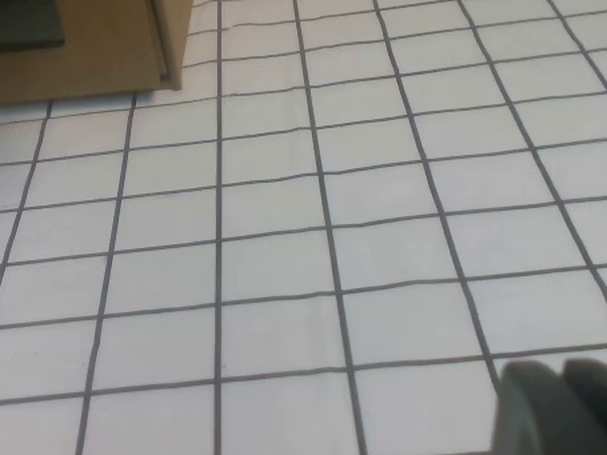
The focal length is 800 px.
What depth would a depth sensor at the camera report for the spot at pixel (312, 443) in inches?
Answer: Approximately 10.5 in
the camera and the spot at pixel (132, 86) more than 7 in apart?
Answer: Yes
For this image, determine the depth of the spot at pixel (60, 2). Answer in inches.
Answer: Approximately 16.2 in
Compute the depth of the spot at pixel (570, 308) in camera coordinates. Answer in inches.
Answer: Approximately 12.1 in
What depth would a depth sensor at the camera report for the spot at pixel (162, 419) in inches?
Answer: Approximately 10.9 in
Where along the depth axis is the spot at pixel (171, 311), counting from the camera in inches?
Answer: Approximately 12.5 in
Less than 24 in between the lens and the spot at pixel (6, 328)?
Answer: Yes
